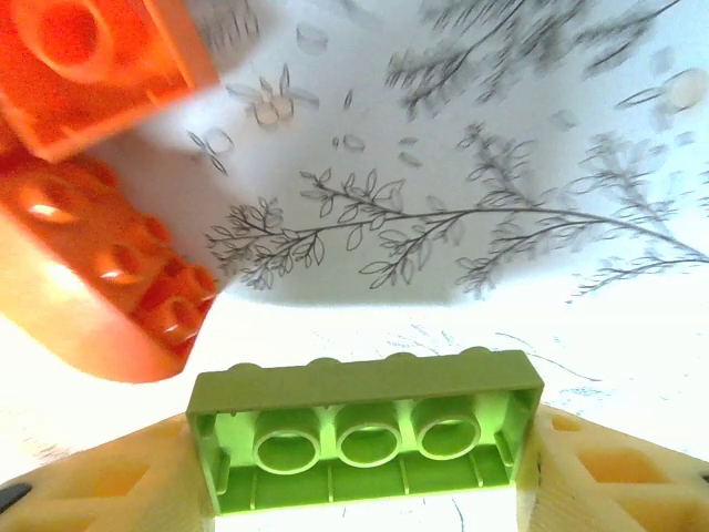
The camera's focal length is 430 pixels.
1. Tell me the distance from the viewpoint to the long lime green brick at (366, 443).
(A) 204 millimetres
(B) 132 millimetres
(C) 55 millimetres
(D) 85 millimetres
D
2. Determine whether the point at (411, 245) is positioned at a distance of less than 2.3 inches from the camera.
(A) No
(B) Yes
A
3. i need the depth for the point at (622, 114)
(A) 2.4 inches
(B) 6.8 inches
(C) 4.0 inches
C
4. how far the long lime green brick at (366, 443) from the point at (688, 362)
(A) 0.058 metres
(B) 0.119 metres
B
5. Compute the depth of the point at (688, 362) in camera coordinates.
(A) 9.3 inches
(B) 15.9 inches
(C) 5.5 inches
C
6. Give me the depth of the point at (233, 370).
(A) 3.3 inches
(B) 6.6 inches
A
